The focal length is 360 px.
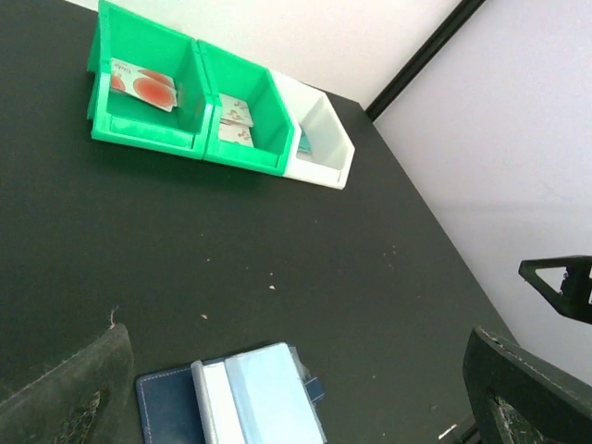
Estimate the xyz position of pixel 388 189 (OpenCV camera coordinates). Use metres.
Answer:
(0.187, -0.073, 0.739)

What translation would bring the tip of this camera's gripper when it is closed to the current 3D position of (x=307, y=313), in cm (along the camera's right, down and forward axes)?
(1.2, 6.9, 32.8)

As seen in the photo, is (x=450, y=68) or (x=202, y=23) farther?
(x=450, y=68)

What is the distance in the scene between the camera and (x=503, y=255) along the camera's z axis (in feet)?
2.455

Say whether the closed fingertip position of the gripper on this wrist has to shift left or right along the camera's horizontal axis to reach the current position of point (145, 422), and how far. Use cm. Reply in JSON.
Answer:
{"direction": "left", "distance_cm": 11.4}

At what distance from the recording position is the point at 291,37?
718mm

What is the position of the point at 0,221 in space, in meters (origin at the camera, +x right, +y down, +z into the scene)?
(-0.243, -0.003, 0.294)

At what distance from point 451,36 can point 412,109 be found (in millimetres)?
180

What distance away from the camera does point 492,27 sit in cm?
77.2

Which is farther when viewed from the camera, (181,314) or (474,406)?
(181,314)

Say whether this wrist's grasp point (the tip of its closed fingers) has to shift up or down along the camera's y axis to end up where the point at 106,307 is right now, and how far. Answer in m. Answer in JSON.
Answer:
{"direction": "down", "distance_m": 0.036}

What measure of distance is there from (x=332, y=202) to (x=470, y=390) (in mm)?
507

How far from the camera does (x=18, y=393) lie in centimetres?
6.0

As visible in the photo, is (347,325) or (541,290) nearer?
(541,290)

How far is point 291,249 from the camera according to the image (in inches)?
18.60

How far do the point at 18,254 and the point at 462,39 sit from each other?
3.014ft

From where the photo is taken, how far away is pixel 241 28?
660 mm

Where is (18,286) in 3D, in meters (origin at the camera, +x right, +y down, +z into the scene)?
(-0.213, 0.047, 0.275)

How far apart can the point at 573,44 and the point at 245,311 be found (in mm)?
764

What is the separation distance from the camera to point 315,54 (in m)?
0.775

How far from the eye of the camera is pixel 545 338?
2.273ft

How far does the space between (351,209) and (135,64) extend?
38.6cm

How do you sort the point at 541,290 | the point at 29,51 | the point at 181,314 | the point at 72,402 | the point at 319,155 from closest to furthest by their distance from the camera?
the point at 72,402 → the point at 181,314 → the point at 541,290 → the point at 29,51 → the point at 319,155

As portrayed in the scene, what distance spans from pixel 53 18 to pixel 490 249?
2.798ft

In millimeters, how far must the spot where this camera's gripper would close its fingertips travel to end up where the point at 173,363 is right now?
250

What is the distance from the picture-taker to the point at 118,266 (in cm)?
32.8

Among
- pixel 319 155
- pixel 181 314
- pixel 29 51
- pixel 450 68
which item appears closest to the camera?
pixel 181 314
